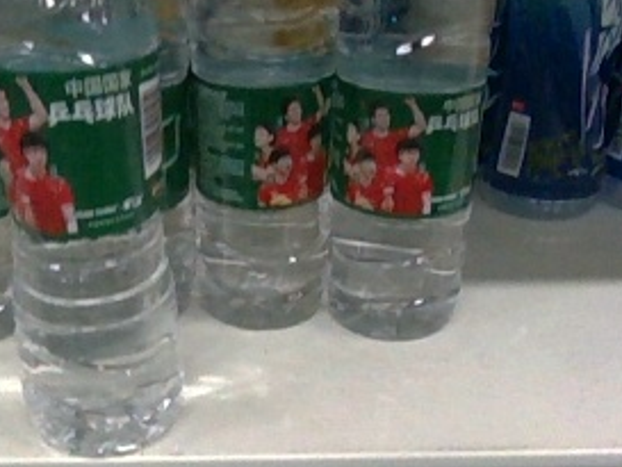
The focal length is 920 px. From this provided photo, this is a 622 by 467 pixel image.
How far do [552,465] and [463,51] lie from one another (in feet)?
0.54

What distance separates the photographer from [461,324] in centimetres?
43.7

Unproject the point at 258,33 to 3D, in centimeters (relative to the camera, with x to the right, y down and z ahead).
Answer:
(-2.1, -7.9, 36.8)

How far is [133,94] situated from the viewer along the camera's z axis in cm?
28.6

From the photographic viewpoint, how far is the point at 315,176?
40.0 centimetres

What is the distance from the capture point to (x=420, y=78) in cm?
36.9

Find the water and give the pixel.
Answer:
(78,112)

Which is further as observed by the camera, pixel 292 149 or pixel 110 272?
pixel 292 149

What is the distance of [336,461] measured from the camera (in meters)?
0.34

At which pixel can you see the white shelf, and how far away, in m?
(397, 408), 0.374 m

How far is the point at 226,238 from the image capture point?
1.336 feet

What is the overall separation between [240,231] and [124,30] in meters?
0.14

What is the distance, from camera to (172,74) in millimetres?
378

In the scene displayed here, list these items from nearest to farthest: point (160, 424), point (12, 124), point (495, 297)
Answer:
point (12, 124) < point (160, 424) < point (495, 297)

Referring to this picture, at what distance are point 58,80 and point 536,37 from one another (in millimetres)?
320

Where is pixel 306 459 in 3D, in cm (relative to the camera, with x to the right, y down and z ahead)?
(-0.2, 8.6, 34.3)

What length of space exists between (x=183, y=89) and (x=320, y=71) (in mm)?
58

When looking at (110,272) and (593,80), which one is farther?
(593,80)

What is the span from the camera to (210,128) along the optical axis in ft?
1.27
